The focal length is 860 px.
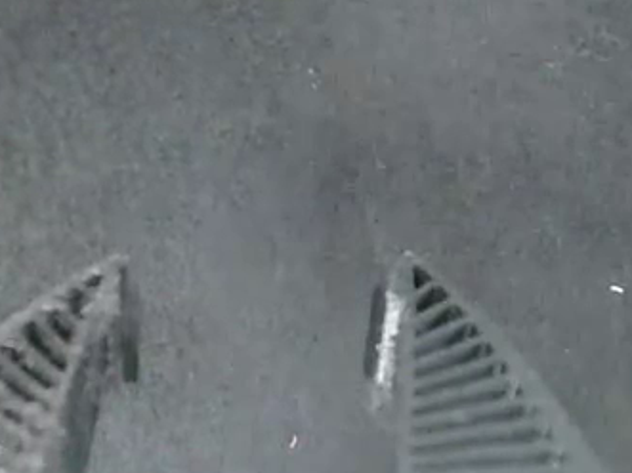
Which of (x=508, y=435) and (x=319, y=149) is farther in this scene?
(x=319, y=149)

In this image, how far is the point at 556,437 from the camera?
9.7 centimetres

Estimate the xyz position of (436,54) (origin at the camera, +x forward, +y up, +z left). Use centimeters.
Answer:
(19.5, 4.0, -2.6)

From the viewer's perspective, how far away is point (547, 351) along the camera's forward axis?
19.6cm

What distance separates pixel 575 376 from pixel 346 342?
0.049 m

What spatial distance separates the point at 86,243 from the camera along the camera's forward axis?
0.598 ft

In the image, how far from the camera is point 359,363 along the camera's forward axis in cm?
18.9

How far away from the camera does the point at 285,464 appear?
7.36 inches

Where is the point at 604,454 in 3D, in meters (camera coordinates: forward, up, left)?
(0.197, -0.045, -0.059)

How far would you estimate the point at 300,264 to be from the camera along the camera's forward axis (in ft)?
0.619

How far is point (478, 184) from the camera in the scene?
196 millimetres

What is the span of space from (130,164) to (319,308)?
0.168 ft

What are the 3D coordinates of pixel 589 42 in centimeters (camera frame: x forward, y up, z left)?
(20.0, 4.3, -6.0)

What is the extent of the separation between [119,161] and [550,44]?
0.099m

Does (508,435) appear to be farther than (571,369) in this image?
No

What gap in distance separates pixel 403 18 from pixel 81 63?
0.072 m

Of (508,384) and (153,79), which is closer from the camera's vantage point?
(508,384)

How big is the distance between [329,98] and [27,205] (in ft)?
0.230

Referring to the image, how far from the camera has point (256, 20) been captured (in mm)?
189

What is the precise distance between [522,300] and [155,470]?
0.282 ft

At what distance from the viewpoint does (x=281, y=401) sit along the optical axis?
187mm
